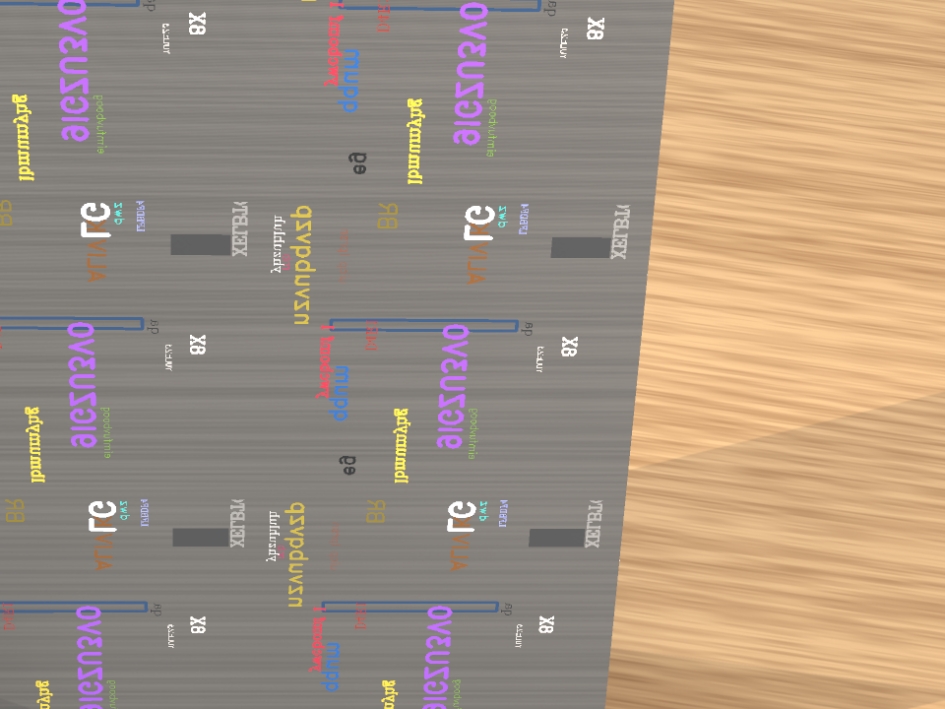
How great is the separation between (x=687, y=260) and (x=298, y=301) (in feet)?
1.060

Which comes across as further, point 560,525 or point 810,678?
point 810,678

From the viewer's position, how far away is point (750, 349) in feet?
3.524

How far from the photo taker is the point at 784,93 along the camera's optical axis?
119.9 cm

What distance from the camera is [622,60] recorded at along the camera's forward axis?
0.774m

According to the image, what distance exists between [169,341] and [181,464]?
0.039 metres

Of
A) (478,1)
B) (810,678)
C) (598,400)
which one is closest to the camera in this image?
(478,1)

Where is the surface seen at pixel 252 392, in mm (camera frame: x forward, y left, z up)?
(826, 54, -9)

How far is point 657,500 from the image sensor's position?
1010 millimetres

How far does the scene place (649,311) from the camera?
1088 mm

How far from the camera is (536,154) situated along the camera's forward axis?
78.8 centimetres

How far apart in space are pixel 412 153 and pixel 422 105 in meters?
0.013

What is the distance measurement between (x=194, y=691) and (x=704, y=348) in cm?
25.6

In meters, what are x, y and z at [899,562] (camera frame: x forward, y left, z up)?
(0.993, -0.127, -0.062)

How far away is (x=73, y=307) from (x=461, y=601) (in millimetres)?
136

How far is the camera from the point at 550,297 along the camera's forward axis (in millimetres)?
814

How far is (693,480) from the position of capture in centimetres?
101.9

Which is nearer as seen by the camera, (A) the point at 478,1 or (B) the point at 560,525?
(A) the point at 478,1

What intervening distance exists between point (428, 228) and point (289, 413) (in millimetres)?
65

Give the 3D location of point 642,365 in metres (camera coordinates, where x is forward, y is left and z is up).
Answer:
(1.064, -0.054, -0.004)

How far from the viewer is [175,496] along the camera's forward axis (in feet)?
2.771

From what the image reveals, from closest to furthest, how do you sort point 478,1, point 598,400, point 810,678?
point 478,1 → point 598,400 → point 810,678
